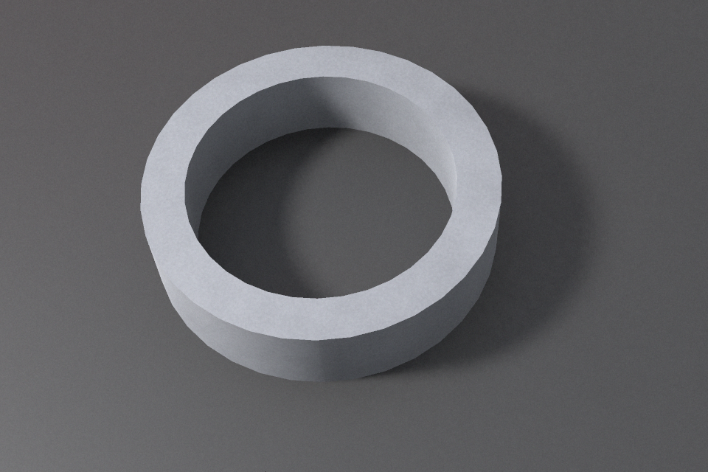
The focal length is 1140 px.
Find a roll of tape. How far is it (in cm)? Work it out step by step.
Pixel: (296, 105)
Opposite edges: (141, 213), (499, 213)
Apparent size = 499 − 141 = 358 px
True size ≈ 9.8 cm
Distance = focal length × true size ÷ apparent size = 1140 × 9.8 ÷ 358 = 31.2 cm
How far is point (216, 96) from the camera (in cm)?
33.4
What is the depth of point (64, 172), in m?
0.352
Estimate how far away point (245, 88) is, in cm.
33.6
